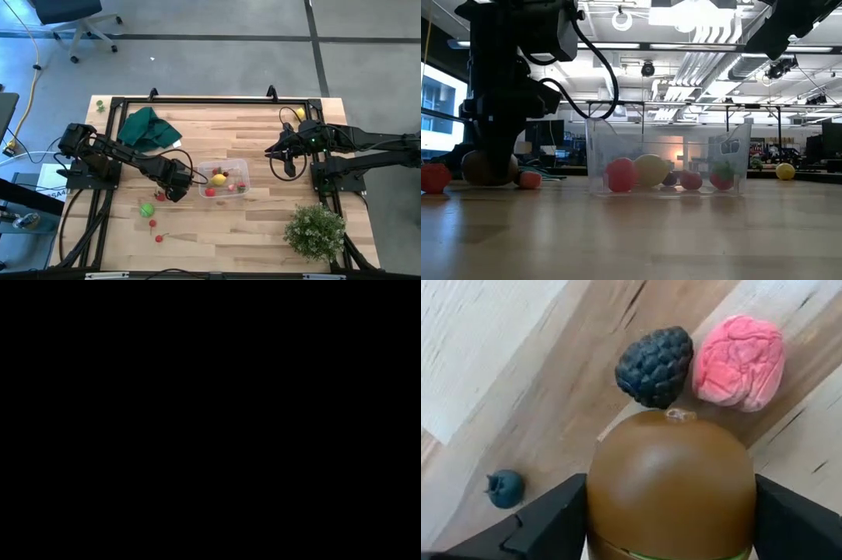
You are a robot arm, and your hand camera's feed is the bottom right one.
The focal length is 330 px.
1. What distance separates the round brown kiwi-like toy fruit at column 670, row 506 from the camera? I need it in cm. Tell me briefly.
It's 8.6 centimeters away.
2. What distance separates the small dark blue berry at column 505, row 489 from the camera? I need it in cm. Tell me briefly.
It's 12.8 centimeters away.
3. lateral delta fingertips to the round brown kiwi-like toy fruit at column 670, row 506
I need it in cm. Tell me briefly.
Maybe 0.3 centimeters to the left.
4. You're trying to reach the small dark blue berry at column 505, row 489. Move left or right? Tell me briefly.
Left, I think.
